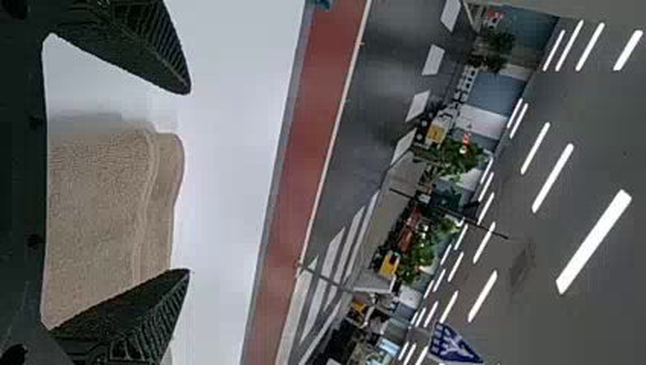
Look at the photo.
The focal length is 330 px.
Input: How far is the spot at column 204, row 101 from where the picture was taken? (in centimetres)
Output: 36 centimetres
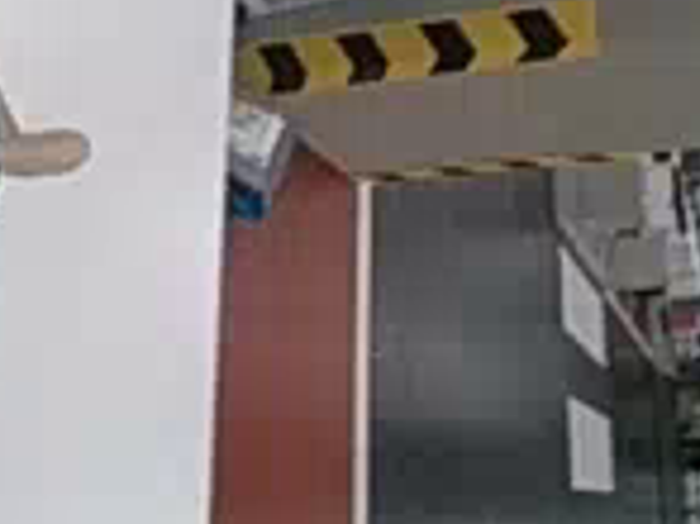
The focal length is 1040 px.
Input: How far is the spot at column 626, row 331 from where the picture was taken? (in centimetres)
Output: 1016 centimetres
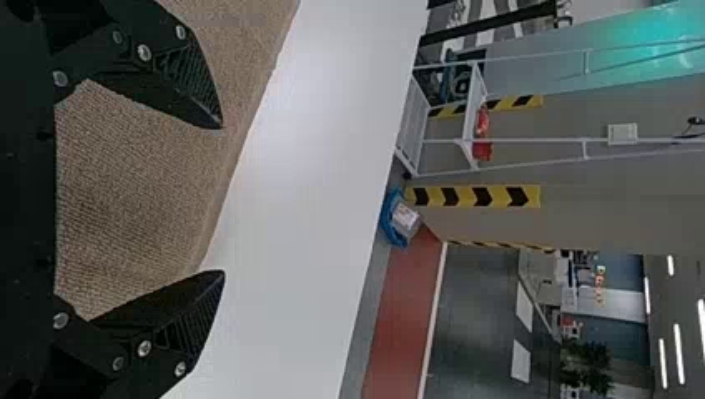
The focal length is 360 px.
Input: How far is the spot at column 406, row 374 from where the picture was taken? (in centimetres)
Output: 244 centimetres
